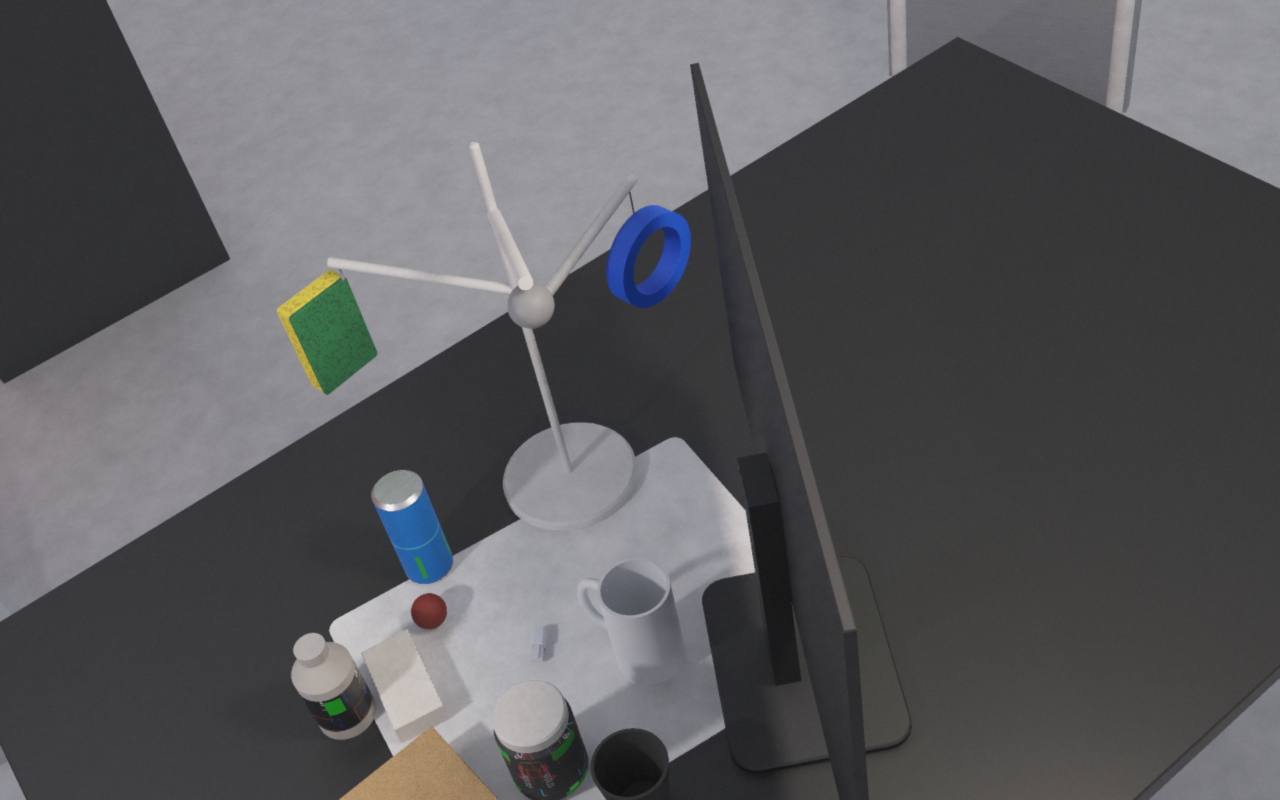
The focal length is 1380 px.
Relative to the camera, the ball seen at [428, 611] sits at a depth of 5 feet.
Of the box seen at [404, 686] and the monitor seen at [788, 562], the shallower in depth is the monitor.
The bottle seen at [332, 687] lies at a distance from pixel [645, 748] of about 1 foot.
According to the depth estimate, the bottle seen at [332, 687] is 4 feet from the camera.
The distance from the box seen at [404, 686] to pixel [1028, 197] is 3 feet.
